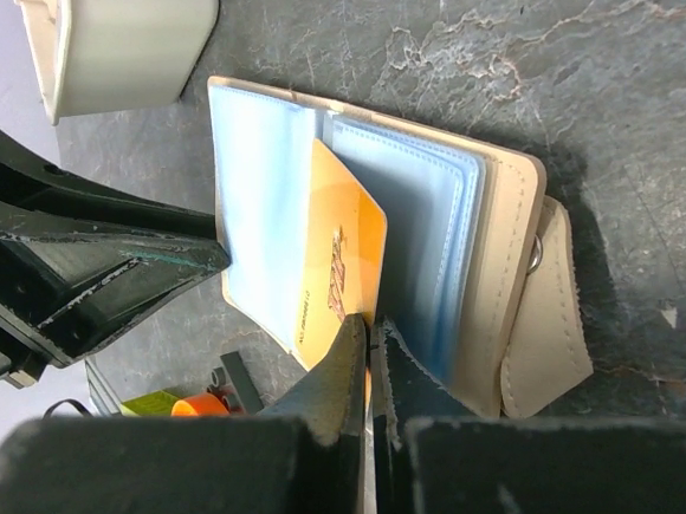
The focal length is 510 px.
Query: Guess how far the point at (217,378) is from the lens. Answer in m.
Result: It's about 0.260 metres away.
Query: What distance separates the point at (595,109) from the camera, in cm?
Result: Maybe 9.6 centimetres.
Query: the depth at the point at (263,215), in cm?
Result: Depth: 19.8 centimetres.
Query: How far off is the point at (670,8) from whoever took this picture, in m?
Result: Looks like 0.083 metres.
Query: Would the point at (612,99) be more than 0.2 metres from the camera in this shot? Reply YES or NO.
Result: NO
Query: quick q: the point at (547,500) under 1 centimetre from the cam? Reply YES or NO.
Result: NO
